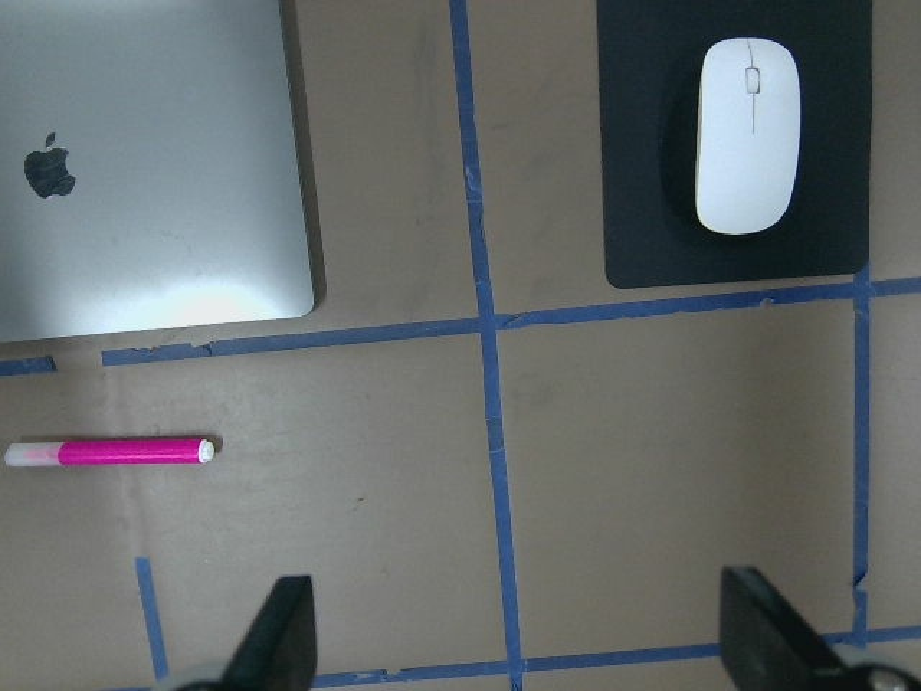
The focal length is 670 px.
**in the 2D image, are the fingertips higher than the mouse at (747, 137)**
no

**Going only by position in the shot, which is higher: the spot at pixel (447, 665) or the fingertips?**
the fingertips

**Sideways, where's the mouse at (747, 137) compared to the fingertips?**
right by 15.1 cm

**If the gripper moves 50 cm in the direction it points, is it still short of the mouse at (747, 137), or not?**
no

